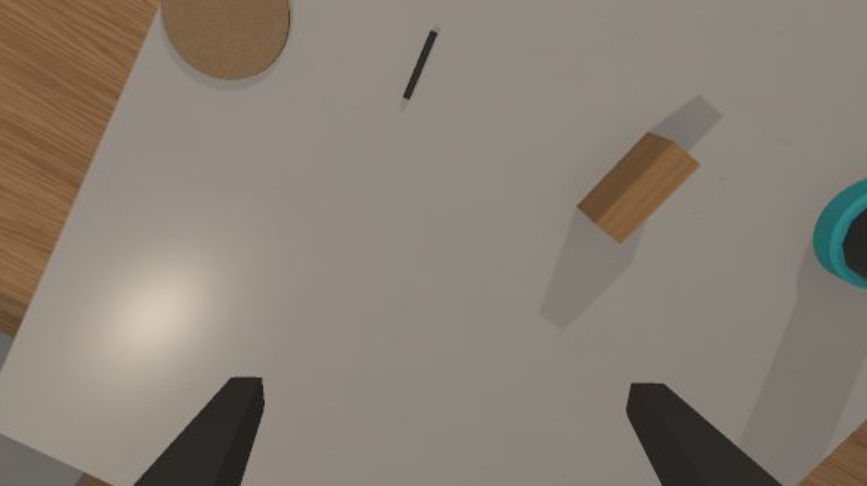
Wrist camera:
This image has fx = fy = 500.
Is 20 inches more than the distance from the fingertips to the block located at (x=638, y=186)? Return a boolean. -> True
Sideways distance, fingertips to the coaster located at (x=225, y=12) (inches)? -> Left: 5.5 inches
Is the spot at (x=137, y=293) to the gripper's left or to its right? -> Left
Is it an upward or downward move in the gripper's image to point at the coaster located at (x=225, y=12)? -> Up
